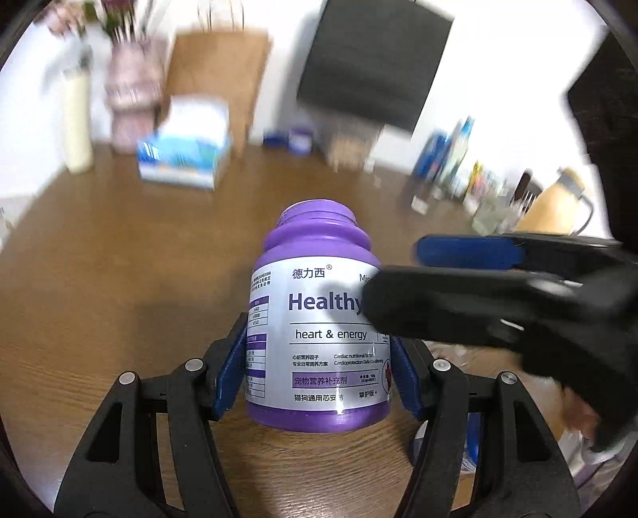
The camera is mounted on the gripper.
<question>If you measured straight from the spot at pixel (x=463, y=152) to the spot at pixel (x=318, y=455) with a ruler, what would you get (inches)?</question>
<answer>About 32.9 in apart.</answer>
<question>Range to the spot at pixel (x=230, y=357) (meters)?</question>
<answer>Estimated at 0.083 m.</answer>
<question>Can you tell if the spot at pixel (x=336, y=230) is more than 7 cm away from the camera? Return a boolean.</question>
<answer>True</answer>
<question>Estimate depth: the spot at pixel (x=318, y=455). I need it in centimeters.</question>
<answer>Depth: 13.5 cm.</answer>
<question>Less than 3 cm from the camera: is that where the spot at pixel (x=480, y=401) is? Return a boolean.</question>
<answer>False</answer>
